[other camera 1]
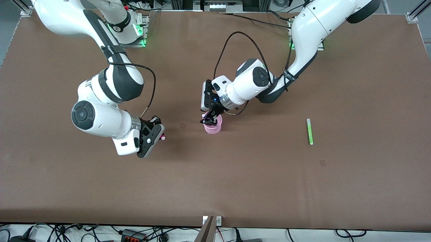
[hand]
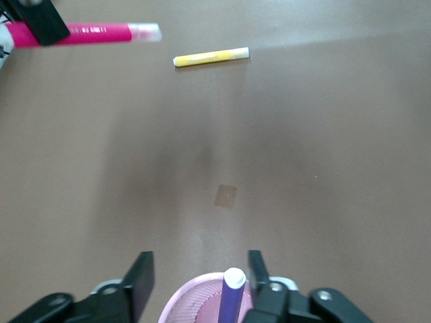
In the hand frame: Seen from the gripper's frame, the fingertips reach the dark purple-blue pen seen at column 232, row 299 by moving one inch right, zero inches down and one inch back.
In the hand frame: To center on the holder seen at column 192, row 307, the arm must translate left.
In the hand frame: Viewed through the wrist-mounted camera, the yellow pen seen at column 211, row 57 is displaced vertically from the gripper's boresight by nine inches up.
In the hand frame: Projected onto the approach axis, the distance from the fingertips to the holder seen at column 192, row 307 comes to two inches.
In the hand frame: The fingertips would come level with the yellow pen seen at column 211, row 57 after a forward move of twelve inches.
